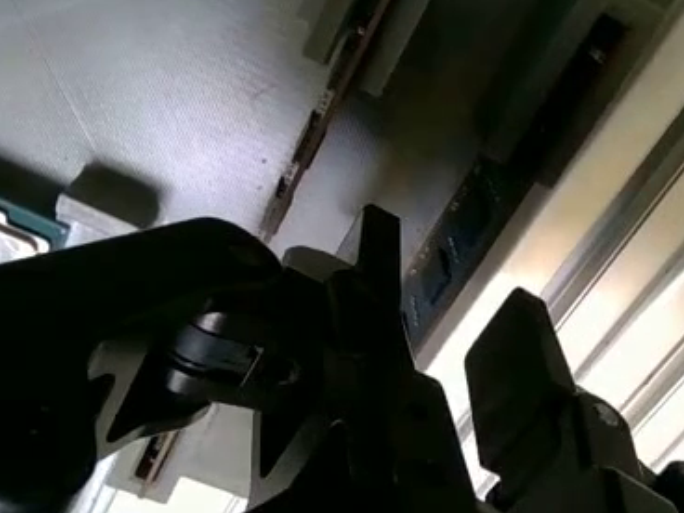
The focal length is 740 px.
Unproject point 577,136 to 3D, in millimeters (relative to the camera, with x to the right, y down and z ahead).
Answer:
(42, -21, 130)

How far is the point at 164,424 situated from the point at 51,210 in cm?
6.5

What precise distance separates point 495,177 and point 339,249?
0.038m

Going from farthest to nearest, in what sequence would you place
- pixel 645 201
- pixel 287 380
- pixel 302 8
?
pixel 645 201 → pixel 302 8 → pixel 287 380

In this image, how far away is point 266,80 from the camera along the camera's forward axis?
148 mm

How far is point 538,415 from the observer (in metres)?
0.120

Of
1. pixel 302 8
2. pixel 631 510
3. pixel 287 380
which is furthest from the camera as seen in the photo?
pixel 302 8

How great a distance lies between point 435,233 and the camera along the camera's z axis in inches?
6.37

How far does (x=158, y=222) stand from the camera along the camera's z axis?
0.161 metres

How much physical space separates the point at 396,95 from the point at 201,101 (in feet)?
0.127

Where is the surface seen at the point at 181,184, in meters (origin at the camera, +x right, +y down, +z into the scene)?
(-0.033, -0.015, 0.159)

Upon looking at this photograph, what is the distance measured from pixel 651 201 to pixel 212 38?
0.101 meters

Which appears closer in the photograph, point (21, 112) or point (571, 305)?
point (21, 112)

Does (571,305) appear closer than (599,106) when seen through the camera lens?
No

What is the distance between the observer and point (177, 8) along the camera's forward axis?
14.3 centimetres

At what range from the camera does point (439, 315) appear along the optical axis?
0.511 feet

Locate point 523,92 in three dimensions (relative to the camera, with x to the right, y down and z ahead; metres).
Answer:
(0.032, -0.029, 0.128)

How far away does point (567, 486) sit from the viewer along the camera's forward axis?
10.0 centimetres

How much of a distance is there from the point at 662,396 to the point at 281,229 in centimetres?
11.1

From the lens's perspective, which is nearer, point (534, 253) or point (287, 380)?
point (287, 380)

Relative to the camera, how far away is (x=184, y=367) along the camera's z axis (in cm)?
11.0

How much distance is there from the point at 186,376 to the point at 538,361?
0.059 m

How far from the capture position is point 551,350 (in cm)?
12.8
